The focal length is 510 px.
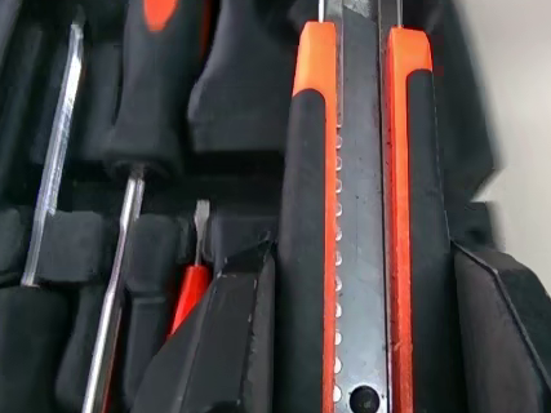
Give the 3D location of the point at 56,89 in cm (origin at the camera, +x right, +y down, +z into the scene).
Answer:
(-6.8, -3.6, 16.8)

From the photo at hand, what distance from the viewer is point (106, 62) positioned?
6.77 inches

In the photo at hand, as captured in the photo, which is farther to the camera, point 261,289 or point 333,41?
point 333,41

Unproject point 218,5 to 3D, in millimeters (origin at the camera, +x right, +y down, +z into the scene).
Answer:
(-19, -69, 181)

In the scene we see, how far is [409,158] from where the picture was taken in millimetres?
96

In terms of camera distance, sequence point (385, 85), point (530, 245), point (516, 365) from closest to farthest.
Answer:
point (516, 365) < point (385, 85) < point (530, 245)

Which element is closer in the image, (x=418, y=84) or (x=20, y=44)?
(x=418, y=84)

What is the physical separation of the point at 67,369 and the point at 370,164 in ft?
0.281

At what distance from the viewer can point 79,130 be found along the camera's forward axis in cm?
15.8

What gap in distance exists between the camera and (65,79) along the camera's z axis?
166mm

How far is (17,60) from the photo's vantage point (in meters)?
0.165

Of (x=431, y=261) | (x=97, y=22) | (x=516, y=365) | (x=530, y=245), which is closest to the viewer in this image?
(x=516, y=365)

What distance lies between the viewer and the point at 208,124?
150 mm

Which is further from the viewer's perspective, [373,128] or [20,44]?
[20,44]

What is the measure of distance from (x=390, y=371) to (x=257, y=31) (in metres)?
0.118

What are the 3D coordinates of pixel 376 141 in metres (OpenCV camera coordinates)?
(0.020, -0.013, 0.102)

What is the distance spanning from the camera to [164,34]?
0.164 metres

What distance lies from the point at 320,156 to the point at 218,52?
0.078m

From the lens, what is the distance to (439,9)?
16.0cm

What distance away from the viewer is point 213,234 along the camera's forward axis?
13.2cm

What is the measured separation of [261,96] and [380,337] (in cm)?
8.8

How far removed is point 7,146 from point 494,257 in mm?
134

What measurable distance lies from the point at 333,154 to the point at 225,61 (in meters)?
0.074
